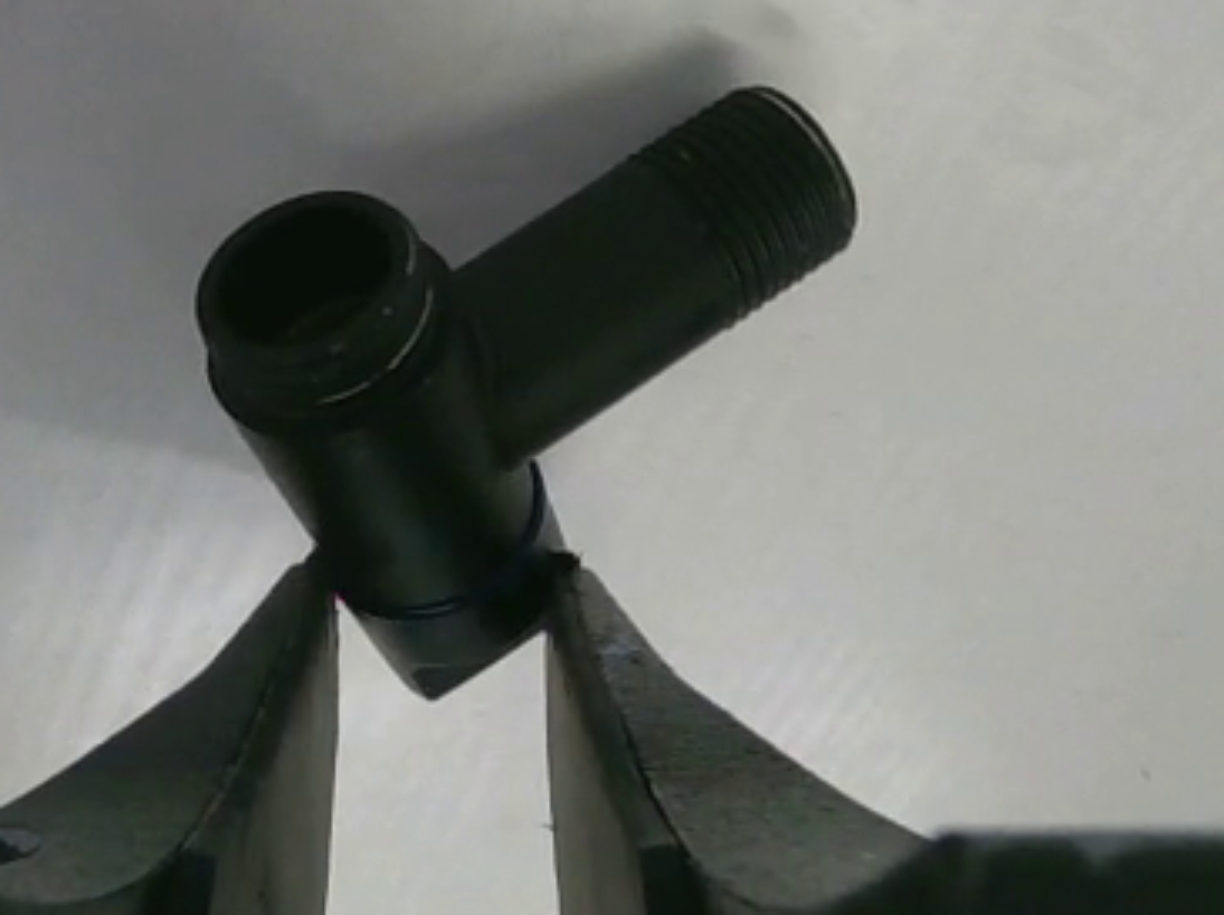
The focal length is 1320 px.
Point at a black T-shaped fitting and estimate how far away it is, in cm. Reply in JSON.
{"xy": [397, 387], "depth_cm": 11.4}
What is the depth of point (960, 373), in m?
0.168
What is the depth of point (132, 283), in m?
0.142
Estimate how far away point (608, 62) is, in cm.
13.6
